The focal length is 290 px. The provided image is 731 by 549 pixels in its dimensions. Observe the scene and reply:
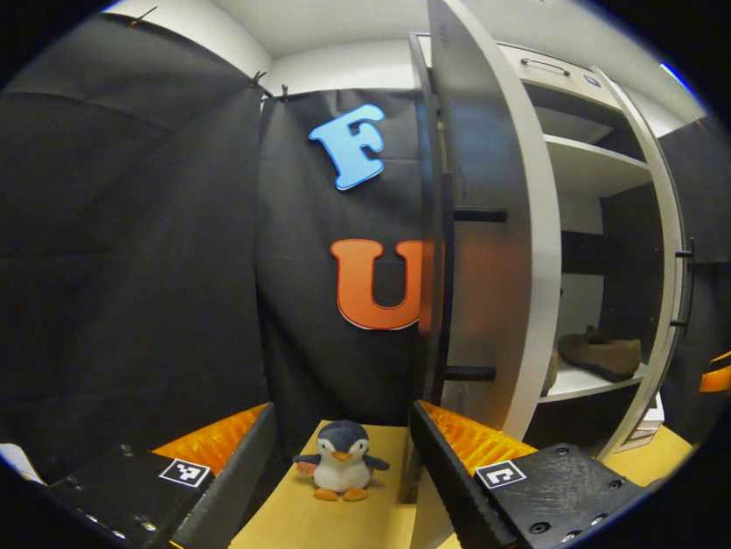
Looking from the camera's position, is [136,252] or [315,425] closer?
[136,252]

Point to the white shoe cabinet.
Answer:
[497, 256]

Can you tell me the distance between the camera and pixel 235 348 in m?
0.81

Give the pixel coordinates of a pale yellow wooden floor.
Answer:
[321, 535]

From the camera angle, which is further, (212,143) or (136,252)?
(212,143)

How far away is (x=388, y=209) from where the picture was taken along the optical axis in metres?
0.96

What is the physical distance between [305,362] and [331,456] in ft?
1.87

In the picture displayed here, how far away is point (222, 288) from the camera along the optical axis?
770 millimetres

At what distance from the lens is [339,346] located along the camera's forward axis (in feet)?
3.23

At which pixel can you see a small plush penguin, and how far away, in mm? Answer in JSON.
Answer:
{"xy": [341, 472], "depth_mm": 442}

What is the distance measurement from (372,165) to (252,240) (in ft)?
1.73

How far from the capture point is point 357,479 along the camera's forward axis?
446 millimetres

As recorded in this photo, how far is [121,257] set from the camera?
45.1cm

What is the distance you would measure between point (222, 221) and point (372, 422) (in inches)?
39.68

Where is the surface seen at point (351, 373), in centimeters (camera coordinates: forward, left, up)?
(98.5, 4.9, -42.0)

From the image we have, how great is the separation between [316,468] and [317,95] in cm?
144.9

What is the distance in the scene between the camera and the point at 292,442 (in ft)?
3.31

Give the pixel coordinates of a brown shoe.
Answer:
(602,352)

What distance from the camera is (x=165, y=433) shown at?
0.48 m

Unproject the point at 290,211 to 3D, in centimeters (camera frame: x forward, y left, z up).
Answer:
(95.3, 26.6, 25.8)

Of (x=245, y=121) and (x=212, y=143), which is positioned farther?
(x=245, y=121)
